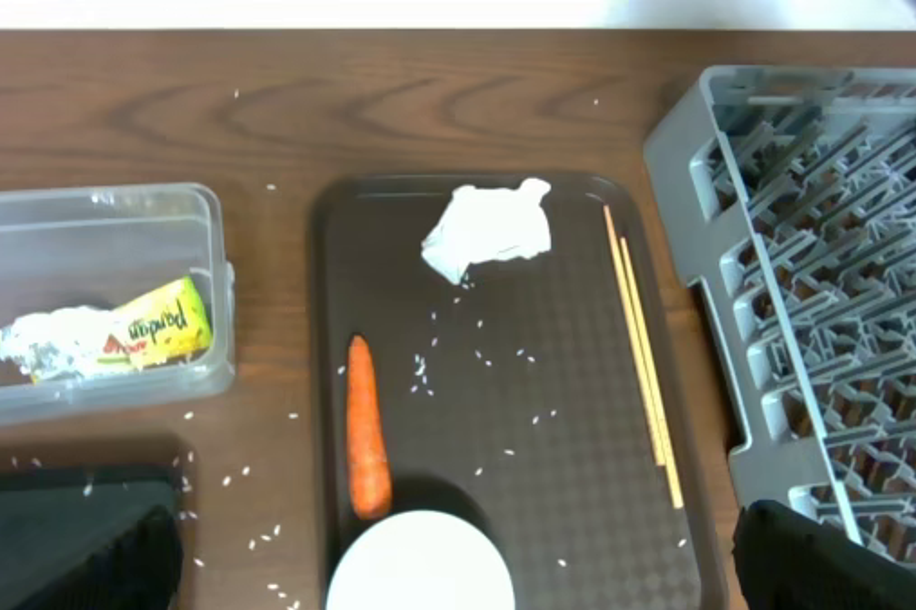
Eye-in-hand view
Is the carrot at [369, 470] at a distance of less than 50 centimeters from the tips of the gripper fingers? Yes
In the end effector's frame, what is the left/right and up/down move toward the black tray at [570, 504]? Aligning the claw with the black tray at [570, 504] in the end effector's frame takes 8.5 centimeters to the right and 25.3 centimeters down.
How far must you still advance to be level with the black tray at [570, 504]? 27.7 centimeters more.
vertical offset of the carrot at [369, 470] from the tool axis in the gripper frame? The up/down move of the end effector in its own frame that lines it up with the carrot at [369, 470] is 20.2 centimeters down.
